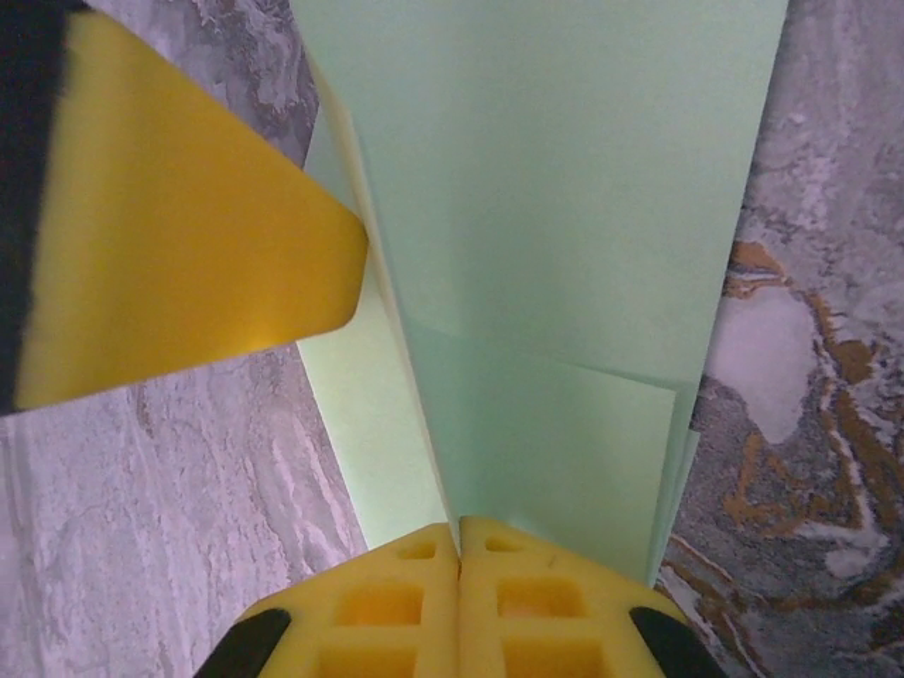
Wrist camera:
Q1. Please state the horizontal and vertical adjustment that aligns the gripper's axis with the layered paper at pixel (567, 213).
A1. It's 0.019 metres to the right and 0.051 metres up.

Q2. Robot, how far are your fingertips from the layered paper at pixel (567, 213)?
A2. Estimated at 0.060 metres.

